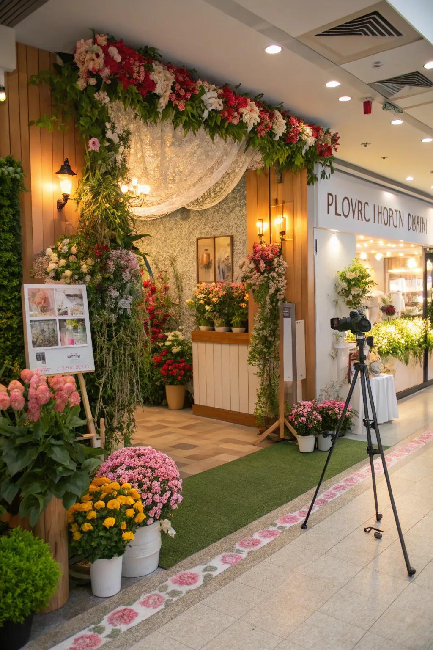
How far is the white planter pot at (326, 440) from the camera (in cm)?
532.8
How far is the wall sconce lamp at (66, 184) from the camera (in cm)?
368.8
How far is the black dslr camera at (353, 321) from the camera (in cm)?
336.3
